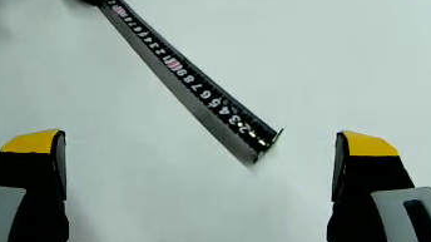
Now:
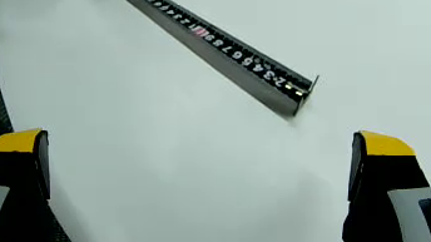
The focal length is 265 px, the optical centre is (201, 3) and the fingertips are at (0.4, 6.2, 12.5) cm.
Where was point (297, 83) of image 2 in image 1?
[261, 132]
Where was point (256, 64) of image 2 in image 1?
[223, 106]
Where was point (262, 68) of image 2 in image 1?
[229, 111]
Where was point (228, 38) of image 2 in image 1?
[200, 75]
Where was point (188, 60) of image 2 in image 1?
[159, 93]
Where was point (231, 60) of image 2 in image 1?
[198, 100]
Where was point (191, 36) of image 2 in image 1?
[163, 69]
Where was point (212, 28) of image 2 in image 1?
[186, 62]
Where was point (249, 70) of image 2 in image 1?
[215, 113]
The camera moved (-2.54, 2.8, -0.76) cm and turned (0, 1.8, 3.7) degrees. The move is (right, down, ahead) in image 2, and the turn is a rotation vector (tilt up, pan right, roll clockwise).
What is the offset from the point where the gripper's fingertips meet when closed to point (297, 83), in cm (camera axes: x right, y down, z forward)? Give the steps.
In image 1: (261, 132)
Lens distortion: too large to triangulate
Estimated depth: about 16.7 cm
Right of the camera: about 6.6 cm
Down from the camera: about 5.5 cm
Offset = (right, down, depth) - fingertips = (6.6, 5.5, 16.7) - (0.4, 6.2, 12.5) = (6.2, -0.7, 4.2) cm
Between the fingers? no
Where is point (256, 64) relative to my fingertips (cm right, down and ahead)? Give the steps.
In image 1: (223, 106)
Lens distortion: too large to triangulate
Estimated depth: about 18.8 cm
Right of the camera: about 4.0 cm
Down from the camera: about 4.5 cm
Offset = (right, down, depth) - fingertips = (4.0, 4.5, 18.8) - (0.4, 6.2, 12.5) = (3.6, -1.7, 6.3) cm
Between the fingers? no
